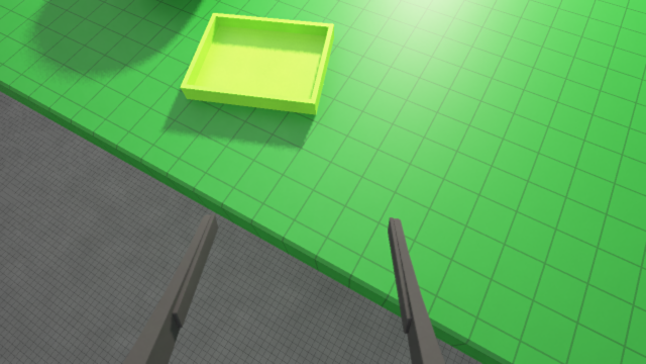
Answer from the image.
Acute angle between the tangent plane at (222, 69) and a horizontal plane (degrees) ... 0°
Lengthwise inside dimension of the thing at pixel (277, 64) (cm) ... 8cm
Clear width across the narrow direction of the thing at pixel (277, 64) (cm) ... 6cm
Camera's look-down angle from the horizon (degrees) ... 64°
